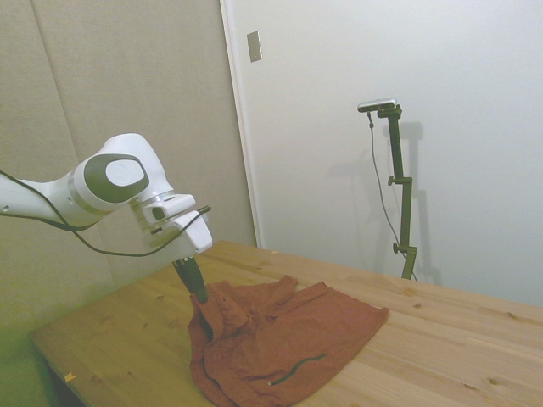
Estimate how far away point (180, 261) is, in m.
0.64
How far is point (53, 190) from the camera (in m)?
0.56
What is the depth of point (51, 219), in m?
0.57
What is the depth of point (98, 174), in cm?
51.5
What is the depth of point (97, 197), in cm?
51.7
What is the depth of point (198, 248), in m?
0.57
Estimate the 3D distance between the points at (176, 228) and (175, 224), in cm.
2.1
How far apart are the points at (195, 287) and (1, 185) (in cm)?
35.2
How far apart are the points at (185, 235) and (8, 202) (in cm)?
26.7
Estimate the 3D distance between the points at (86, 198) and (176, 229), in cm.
15.2
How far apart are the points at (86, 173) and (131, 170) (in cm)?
6.8
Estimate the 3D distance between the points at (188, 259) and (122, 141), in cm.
24.8
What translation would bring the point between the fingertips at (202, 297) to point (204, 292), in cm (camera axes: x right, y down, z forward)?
0.6, -1.1, -0.4
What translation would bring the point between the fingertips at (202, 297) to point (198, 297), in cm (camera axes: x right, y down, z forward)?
-0.5, -0.4, -1.3
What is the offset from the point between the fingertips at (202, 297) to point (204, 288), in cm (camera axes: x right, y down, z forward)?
0.6, -1.8, -0.3
